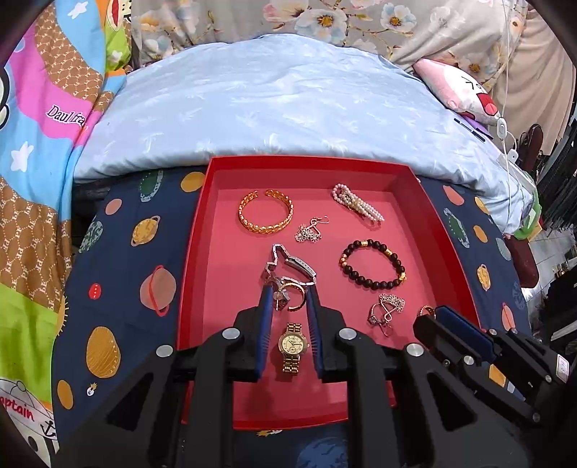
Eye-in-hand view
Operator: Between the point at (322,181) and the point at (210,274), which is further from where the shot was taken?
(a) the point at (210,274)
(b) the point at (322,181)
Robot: (b) the point at (322,181)
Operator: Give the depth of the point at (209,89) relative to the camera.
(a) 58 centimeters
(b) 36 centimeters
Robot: (b) 36 centimeters
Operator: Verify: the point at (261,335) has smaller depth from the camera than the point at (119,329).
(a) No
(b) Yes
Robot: (b) Yes
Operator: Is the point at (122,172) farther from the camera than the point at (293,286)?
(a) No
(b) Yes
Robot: (b) Yes
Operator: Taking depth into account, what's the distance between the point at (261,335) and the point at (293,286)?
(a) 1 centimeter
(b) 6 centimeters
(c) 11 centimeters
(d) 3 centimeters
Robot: (c) 11 centimeters
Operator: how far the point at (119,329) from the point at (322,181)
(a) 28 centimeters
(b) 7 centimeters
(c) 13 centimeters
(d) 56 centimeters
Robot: (a) 28 centimeters
